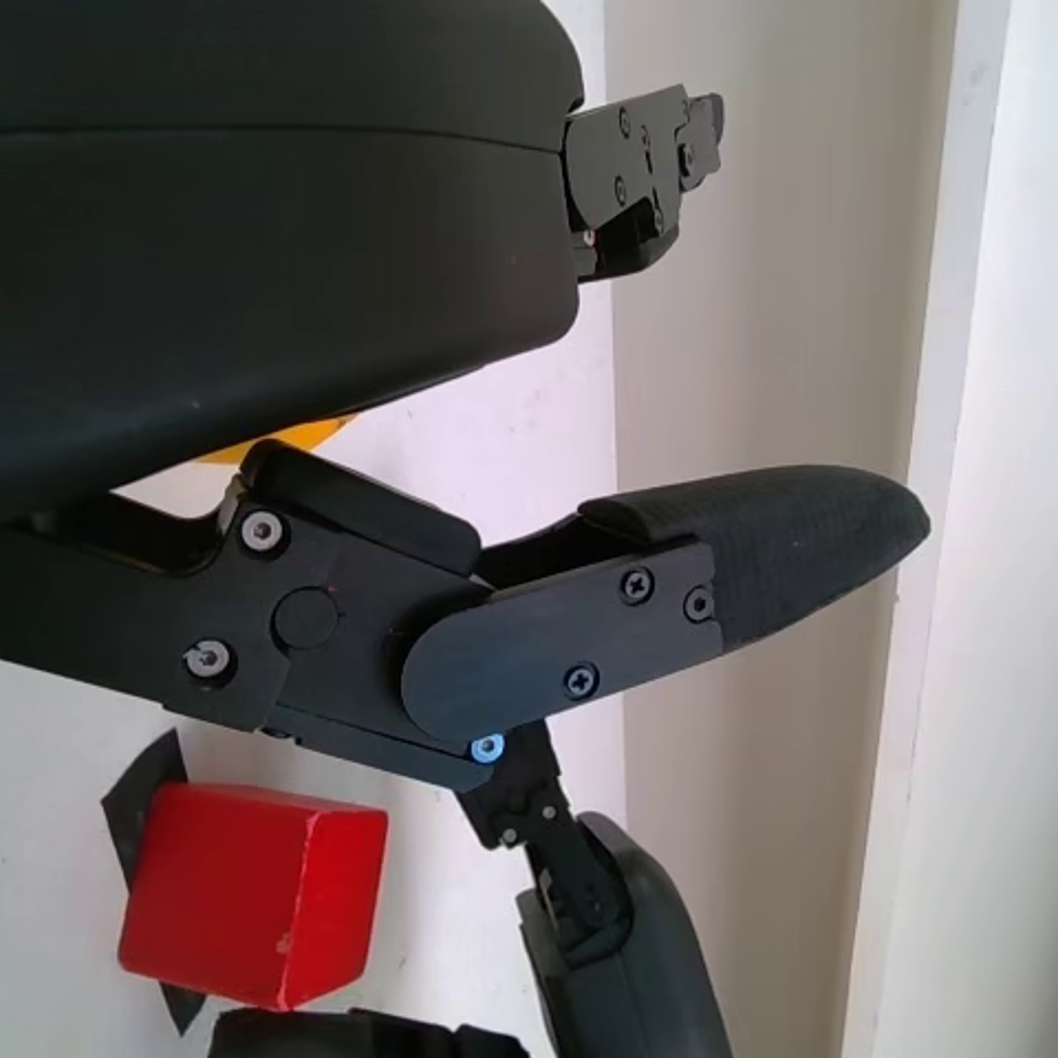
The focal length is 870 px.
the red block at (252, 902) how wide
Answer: 6.3 cm
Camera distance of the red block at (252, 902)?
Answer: 20.7 cm
